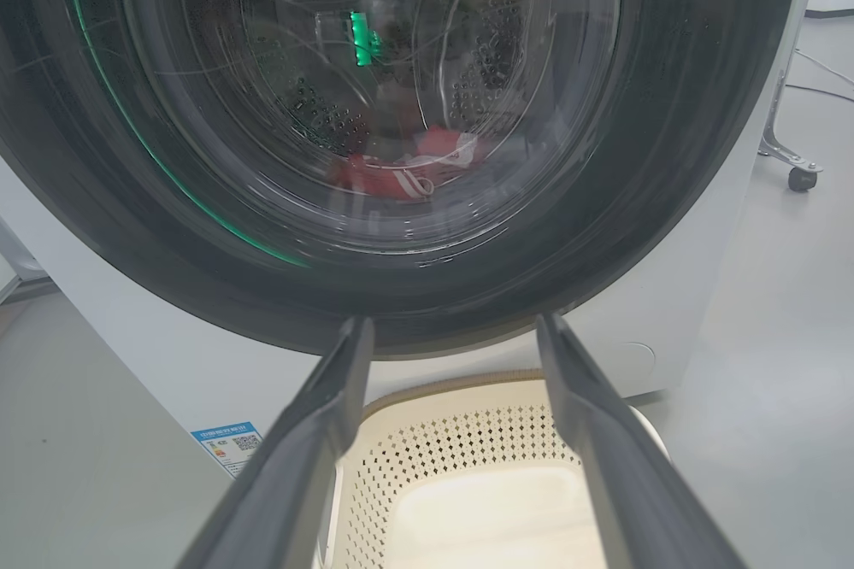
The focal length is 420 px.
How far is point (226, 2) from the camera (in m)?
0.28
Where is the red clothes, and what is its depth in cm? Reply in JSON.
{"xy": [405, 171], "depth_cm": 35.9}
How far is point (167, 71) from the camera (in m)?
0.27
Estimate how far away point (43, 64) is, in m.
0.21
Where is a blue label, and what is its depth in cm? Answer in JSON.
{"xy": [230, 444], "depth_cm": 45.9}
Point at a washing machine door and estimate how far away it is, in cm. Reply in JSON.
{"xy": [670, 211], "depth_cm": 31.5}
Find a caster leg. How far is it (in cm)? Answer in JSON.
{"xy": [798, 178], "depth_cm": 91.1}
